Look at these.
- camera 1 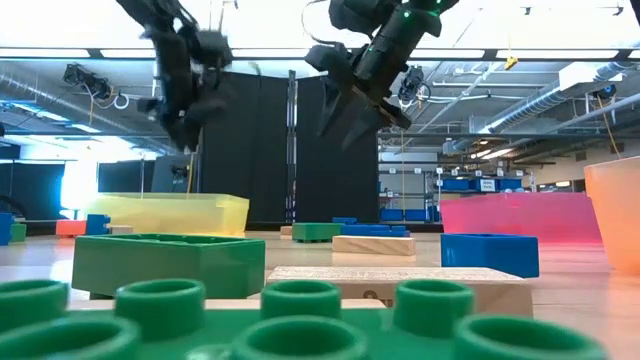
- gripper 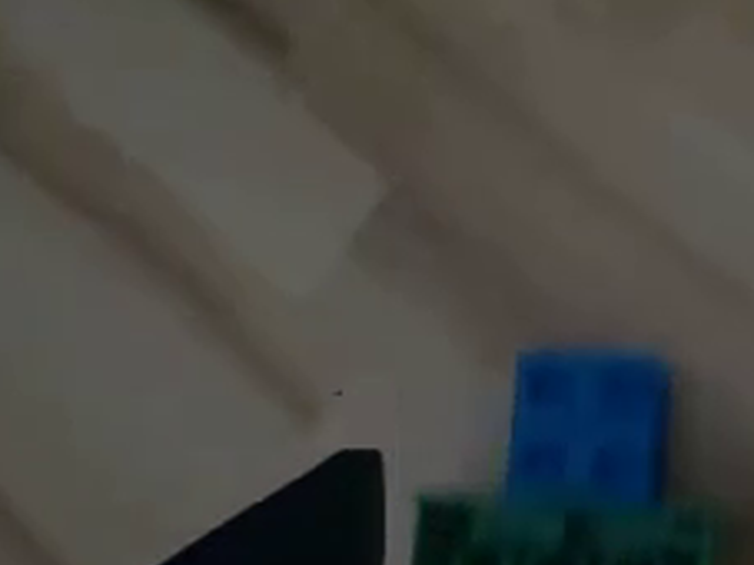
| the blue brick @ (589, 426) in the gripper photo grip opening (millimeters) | 34 |
